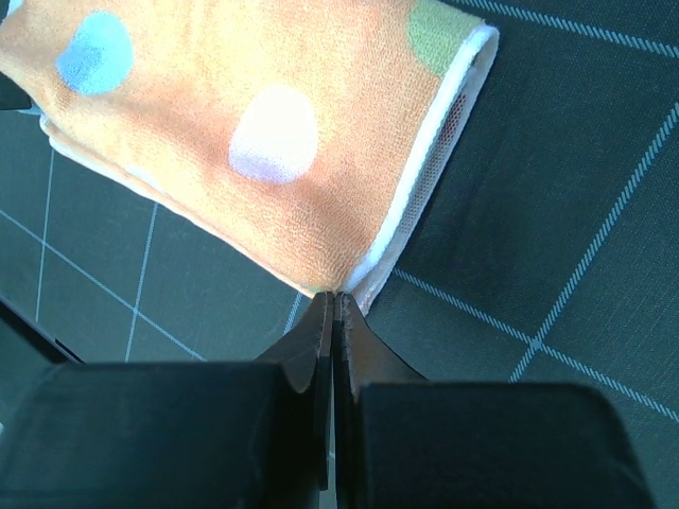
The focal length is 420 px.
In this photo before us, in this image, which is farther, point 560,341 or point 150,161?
point 150,161

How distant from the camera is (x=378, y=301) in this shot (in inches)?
7.56

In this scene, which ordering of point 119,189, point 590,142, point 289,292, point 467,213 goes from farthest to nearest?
1. point 119,189
2. point 289,292
3. point 467,213
4. point 590,142

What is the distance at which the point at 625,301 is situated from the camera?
14.8 centimetres

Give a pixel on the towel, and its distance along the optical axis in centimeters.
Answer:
(244,138), 17.9 centimeters

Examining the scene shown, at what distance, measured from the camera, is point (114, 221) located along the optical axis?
0.267 metres

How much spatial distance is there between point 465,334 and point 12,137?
1.128ft

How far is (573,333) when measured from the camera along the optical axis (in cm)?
15.7

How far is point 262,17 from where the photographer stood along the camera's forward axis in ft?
0.560

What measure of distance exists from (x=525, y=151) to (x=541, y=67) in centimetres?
2.9

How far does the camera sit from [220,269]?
0.233 metres

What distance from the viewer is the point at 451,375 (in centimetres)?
18.2

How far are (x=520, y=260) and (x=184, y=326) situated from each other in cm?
19.5

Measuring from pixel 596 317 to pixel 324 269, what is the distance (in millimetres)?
103

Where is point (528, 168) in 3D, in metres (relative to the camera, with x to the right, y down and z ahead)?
(0.070, -0.032, 0.155)

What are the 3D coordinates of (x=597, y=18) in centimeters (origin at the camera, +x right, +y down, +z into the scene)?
(8.6, -7.9, 13.8)

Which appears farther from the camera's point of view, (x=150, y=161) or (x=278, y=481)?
(x=150, y=161)

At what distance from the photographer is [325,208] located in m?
0.161
